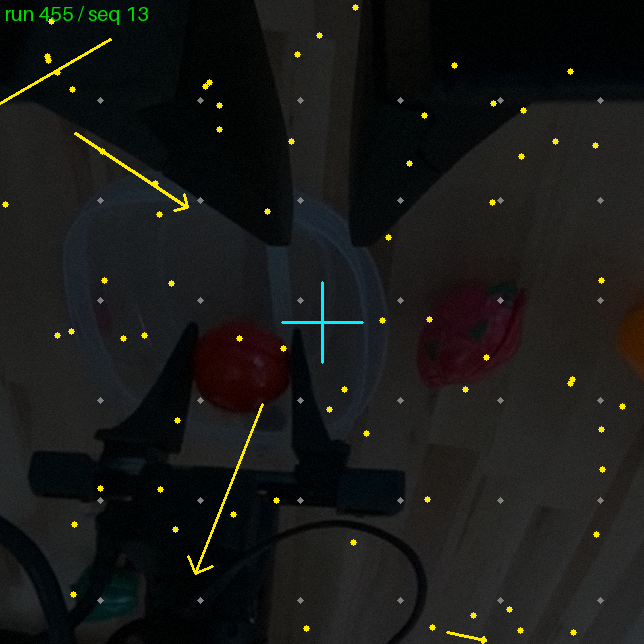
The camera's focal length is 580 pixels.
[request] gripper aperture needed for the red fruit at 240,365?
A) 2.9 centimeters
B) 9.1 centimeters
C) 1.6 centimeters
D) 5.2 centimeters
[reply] D) 5.2 centimeters
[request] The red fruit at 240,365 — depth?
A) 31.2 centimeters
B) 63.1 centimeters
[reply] A) 31.2 centimeters
